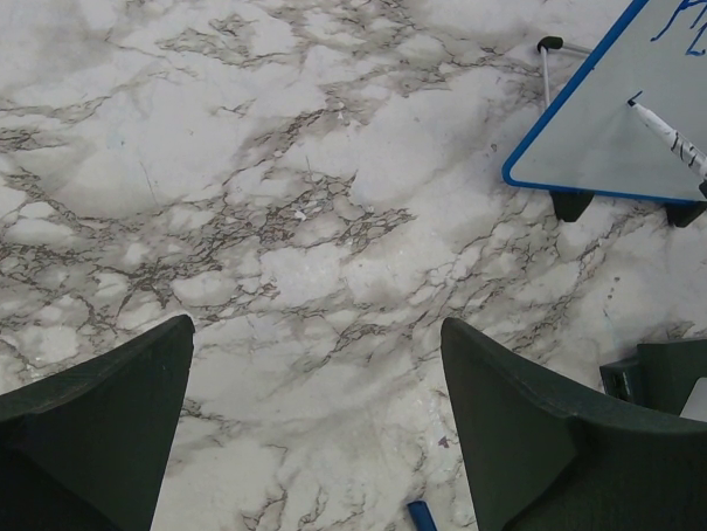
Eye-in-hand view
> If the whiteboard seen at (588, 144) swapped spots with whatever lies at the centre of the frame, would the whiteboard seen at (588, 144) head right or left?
left
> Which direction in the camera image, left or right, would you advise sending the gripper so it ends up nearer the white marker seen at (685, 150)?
right
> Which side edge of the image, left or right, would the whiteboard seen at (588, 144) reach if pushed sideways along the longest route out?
left
